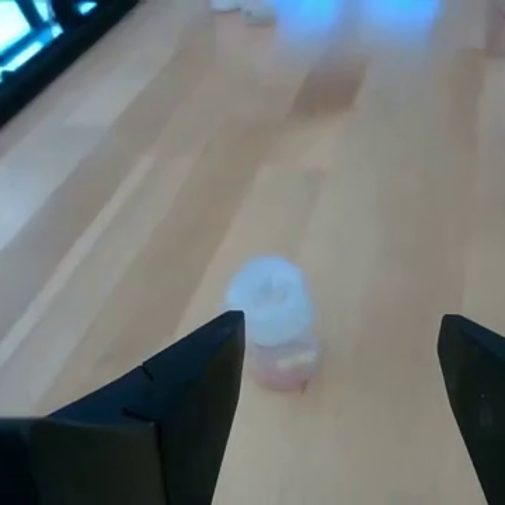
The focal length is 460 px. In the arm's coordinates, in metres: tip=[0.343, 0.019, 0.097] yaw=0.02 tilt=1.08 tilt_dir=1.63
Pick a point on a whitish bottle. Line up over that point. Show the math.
Whitish bottle: at (275, 321)
Spot straight below the gripper: (348, 472)
Error right in the picture ≈ -0.025 m
Error up in the picture ≈ 0.042 m
Picture right, in the arm's axes = (cos(yaw), sin(yaw)) = (cos(0.02), sin(0.02)) = (1.000, 0.020)
Picture up, in the arm's axes = (-sin(yaw), cos(yaw)) = (-0.020, 1.000)
Move = error right · picture right + error up · picture up = -0.025 · (1.000, 0.020) + 0.042 · (-0.020, 1.000) = (-0.026, 0.042) m
New position = tip + move = (0.343, 0.019) + (-0.026, 0.042) = (0.317, 0.061) m
Length of the move = √((-0.026)² + 0.042²) = 0.049 m
Lined up before moving (within 0.02 m)? 0.049 ≥ 0.02, so no
